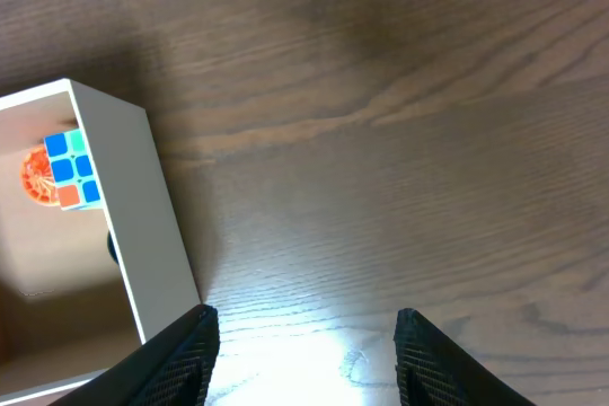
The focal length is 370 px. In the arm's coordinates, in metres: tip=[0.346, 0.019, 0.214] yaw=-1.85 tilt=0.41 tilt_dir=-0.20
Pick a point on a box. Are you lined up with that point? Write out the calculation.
Box: at (53, 310)
Where the gripper would land: (314, 237)
Gap right in the picture ≈ -0.237 m
Gap up in the picture ≈ -0.071 m
Picture right, in the arm's axes = (cos(yaw), sin(yaw)) = (cos(-1.85), sin(-1.85)) = (-0.276, -0.961)
Picture up, in the arm's axes = (-sin(yaw), cos(yaw)) = (0.961, -0.276)
Move = gap right × picture right + gap up × picture up = -0.237 × (-0.276, -0.961) + (-0.071) × (0.961, -0.276) = (-0.003, 0.247) m
Goal = tip + move = (0.346, 0.019) + (-0.003, 0.247) = (0.343, 0.266) m
Distance to move = √((-0.003)² + 0.247²) = 0.247 m
Lined up (within 0.02 m)? 0.247 ≥ 0.02, so no
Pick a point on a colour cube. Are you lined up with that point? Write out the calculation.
Colour cube: at (78, 193)
Where the gripper would land: (314, 237)
Gap right in the picture ≈ -0.172 m
Gap up in the picture ≈ 0.036 m
Picture right, in the arm's axes = (cos(yaw), sin(yaw)) = (cos(-1.85), sin(-1.85)) = (-0.276, -0.961)
Picture up, in the arm's axes = (-sin(yaw), cos(yaw)) = (0.961, -0.276)
Move = gap right × picture right + gap up × picture up = -0.172 × (-0.276, -0.961) + 0.036 × (0.961, -0.276) = (0.082, 0.155) m
Goal = tip + move = (0.346, 0.019) + (0.082, 0.155) = (0.428, 0.174) m
Distance to move = √(0.082² + 0.155²) = 0.175 m
Lined up (within 0.02 m)? 0.175 ≥ 0.02, so no
